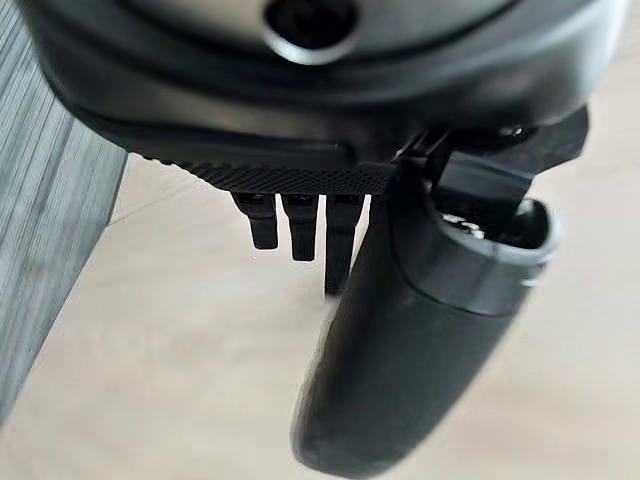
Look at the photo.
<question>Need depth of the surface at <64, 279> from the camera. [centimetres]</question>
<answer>about 54.3 centimetres</answer>
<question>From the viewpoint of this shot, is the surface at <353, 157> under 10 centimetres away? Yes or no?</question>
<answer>yes</answer>
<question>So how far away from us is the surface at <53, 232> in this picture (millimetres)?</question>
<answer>about 544 millimetres</answer>
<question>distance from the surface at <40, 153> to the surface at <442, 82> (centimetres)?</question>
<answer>about 76.2 centimetres</answer>
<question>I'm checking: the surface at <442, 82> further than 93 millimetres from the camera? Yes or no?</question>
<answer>no</answer>
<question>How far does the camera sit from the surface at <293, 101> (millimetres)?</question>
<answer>about 47 millimetres</answer>
